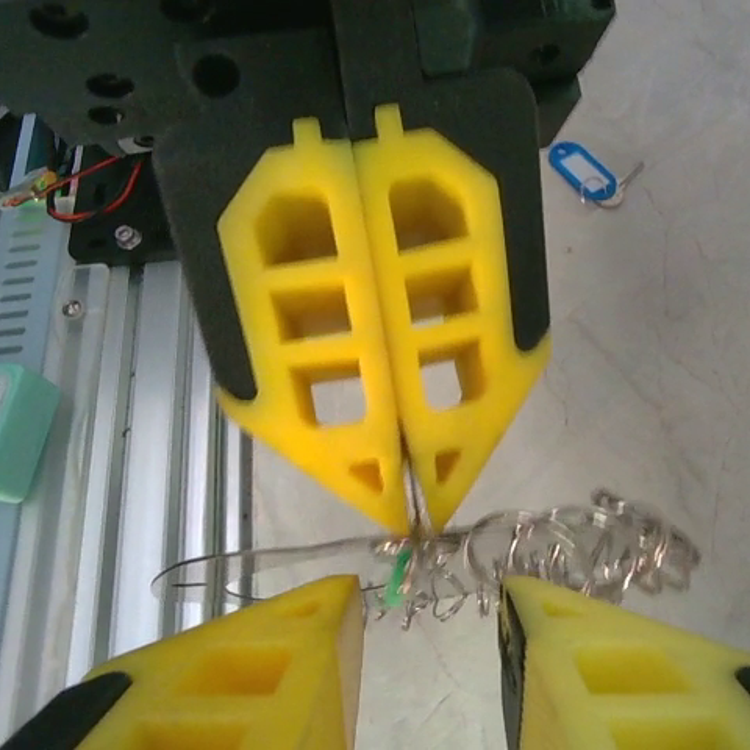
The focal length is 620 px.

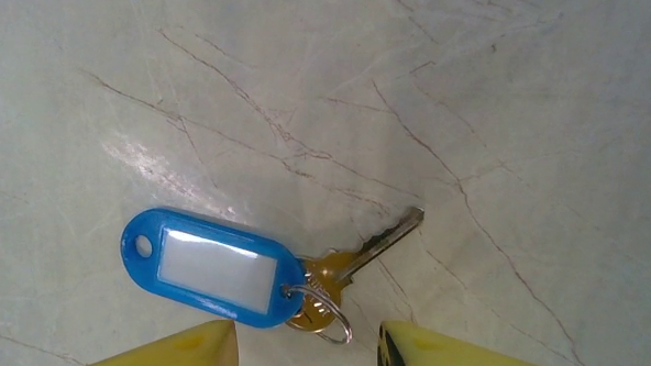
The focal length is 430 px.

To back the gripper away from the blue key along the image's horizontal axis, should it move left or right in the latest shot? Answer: right
